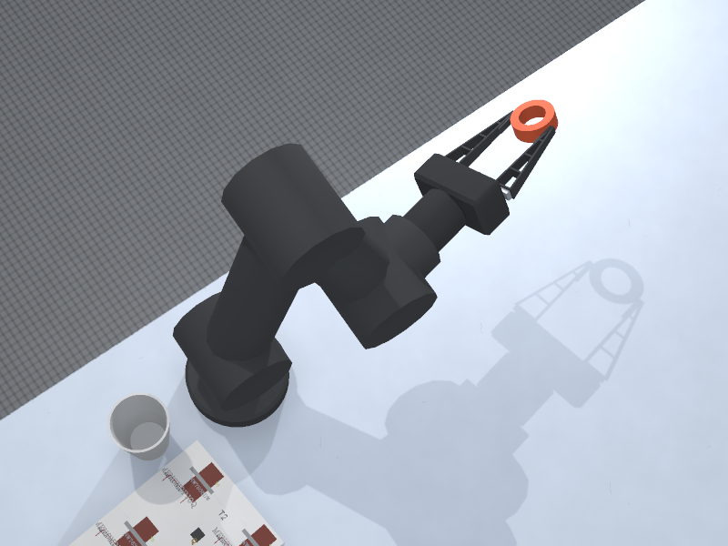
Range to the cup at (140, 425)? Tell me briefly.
146 centimetres, roughly.
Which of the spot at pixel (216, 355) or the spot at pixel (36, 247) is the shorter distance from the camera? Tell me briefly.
Looks like the spot at pixel (216, 355).
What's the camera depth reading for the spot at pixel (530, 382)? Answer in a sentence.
I'd say 151 centimetres.
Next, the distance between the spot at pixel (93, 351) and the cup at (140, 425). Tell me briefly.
Somewhere around 73 centimetres.
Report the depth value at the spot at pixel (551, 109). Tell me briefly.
134 centimetres, roughly.
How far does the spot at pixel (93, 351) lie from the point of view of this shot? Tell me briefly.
216 centimetres, roughly.
